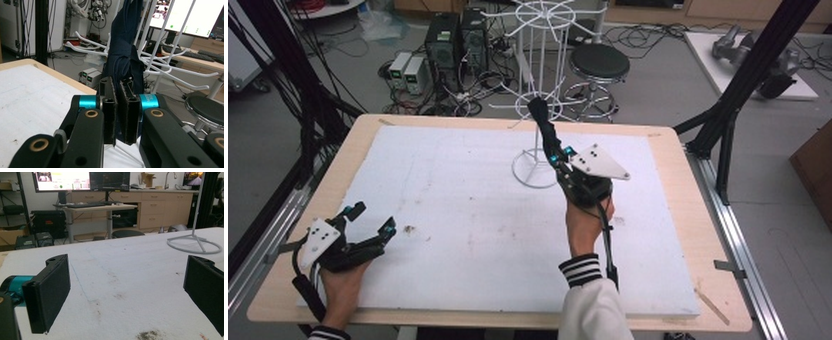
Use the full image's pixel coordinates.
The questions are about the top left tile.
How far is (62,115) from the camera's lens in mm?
376

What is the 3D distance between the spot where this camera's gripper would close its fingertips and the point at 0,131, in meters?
0.303

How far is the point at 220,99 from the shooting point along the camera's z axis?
7.459 feet

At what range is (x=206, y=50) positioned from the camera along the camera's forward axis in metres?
2.218

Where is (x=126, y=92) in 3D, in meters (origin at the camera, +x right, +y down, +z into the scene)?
(0.008, 0.005, 0.092)

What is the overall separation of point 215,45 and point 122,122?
2.516 metres

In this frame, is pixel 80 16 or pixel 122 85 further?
pixel 80 16

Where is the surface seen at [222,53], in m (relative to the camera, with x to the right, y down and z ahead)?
(1.458, -0.406, 2.146)

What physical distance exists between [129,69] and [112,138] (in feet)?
0.232

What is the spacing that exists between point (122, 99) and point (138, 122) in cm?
1.6

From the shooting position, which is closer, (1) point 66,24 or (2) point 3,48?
(2) point 3,48

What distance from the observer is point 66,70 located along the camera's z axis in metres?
2.162

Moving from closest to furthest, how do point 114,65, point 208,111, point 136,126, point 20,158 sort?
point 20,158
point 136,126
point 114,65
point 208,111

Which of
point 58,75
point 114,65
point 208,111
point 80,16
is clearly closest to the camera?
point 114,65

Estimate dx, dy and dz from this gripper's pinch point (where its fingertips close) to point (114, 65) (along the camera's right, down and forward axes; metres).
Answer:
(0.003, -0.023, 0.021)

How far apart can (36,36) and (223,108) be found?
1542 mm

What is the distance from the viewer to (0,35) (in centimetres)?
203.9

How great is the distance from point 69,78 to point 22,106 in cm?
24.3

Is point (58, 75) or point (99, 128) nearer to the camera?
point (99, 128)

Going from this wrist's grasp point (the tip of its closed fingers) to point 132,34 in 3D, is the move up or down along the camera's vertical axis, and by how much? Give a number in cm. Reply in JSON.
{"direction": "up", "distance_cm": 5.0}

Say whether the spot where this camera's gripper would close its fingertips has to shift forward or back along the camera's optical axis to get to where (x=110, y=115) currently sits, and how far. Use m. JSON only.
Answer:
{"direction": "back", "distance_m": 0.030}

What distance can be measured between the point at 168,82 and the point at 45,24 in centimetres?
208.0

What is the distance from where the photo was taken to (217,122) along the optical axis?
996mm

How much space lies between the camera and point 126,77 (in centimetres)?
13.8

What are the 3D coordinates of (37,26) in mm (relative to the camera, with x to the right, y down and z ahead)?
(-605, -470, 1181)

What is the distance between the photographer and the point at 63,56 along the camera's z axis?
103.79 inches

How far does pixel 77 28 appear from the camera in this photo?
2.964 metres
